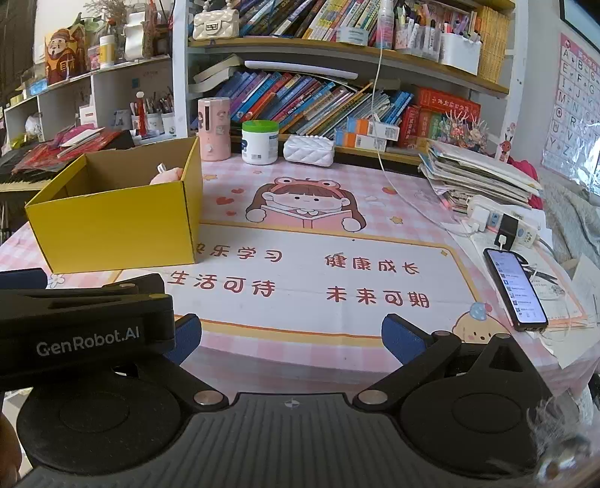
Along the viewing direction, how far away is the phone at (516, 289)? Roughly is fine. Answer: 31 centimeters
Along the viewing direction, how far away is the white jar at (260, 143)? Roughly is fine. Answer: 63 centimeters
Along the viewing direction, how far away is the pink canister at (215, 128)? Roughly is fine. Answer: 63 centimeters
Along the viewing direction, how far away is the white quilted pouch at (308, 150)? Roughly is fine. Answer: 65 centimeters
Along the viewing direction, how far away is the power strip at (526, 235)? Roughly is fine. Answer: 42 centimeters
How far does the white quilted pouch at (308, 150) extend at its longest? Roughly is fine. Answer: 13 centimeters
